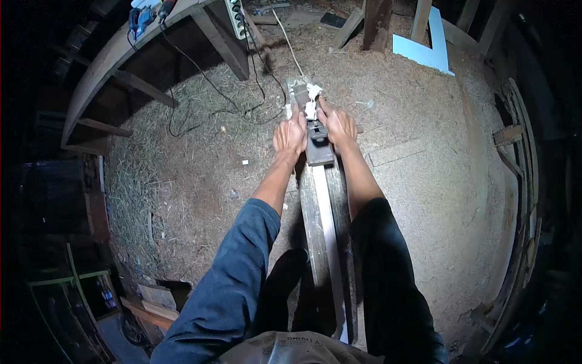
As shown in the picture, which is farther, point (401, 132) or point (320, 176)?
point (401, 132)

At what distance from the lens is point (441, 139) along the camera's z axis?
99.3cm

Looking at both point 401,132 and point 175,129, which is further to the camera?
point 175,129

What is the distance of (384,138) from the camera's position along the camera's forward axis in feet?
3.452

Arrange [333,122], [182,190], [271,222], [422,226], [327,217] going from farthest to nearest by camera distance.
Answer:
[182,190] > [422,226] > [327,217] > [333,122] > [271,222]

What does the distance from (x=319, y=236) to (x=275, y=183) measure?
309mm

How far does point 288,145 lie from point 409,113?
1026 millimetres

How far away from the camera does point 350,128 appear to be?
0.449 meters

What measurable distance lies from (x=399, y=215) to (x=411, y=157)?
1.234 feet

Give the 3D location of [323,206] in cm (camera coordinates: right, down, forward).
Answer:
(7.8, 6.5, 51.3)

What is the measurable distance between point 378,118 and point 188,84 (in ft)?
4.713

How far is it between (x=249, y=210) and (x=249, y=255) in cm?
8.5

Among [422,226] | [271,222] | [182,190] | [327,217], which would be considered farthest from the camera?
[182,190]

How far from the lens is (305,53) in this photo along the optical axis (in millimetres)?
1133

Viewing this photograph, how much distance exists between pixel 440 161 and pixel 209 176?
1.589 meters

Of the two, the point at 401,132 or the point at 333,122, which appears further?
the point at 401,132

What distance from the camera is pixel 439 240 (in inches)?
38.21

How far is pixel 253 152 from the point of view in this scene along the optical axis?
1144 millimetres

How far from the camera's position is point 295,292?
115.6cm

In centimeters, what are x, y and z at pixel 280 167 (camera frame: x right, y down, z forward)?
(-3.4, -3.5, 42.1)

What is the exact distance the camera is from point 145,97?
1187mm

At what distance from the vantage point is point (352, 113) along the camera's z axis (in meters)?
1.072

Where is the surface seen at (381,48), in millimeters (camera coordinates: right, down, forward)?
(630, -990, 995)
